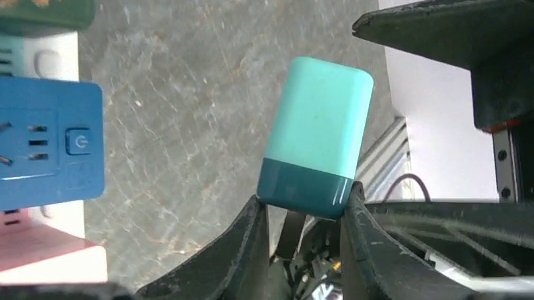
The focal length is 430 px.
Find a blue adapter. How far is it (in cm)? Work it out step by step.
Pixel: (13, 128)
Opposite edges: (11, 77), (14, 208)
Span in pixels = √((14 - 11)² + (208 - 77)²) = 131 px
Real span ≈ 5.8 cm
Distance from the camera = focal length × real span / span in pixels = 430 × 5.8 / 131 = 19.0 cm
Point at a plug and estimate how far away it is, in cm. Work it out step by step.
Pixel: (311, 154)
Opposite edges: (297, 211), (334, 63)
Span in pixels = √((334 - 297)² + (211 - 63)²) = 153 px
Real span ≈ 4.5 cm
Distance from the camera = focal length × real span / span in pixels = 430 × 4.5 / 153 = 12.6 cm
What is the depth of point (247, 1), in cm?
43.5
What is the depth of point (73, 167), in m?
0.210
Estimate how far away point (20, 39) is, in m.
0.239
